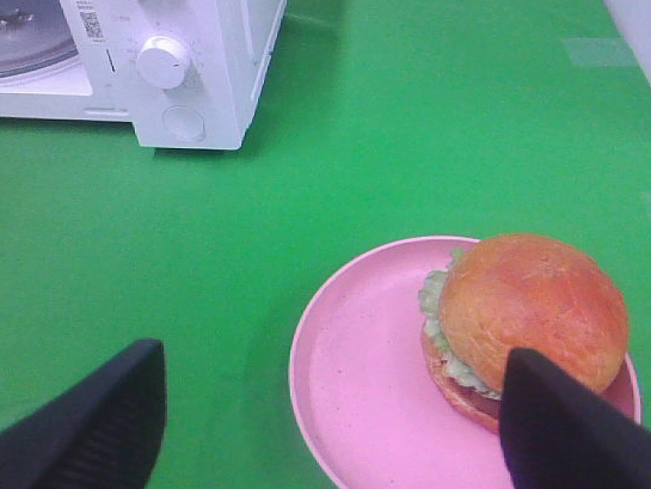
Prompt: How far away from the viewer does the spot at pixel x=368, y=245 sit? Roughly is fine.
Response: It's 18 inches away.

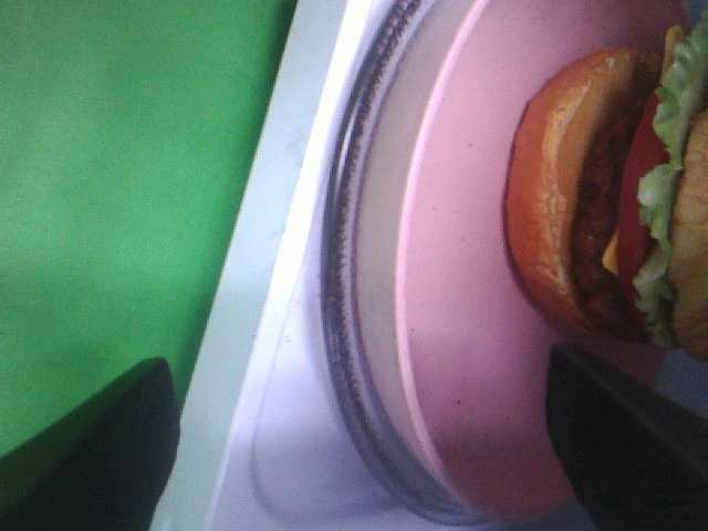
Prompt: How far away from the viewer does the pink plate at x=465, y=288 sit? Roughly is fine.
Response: It's 8 inches away.

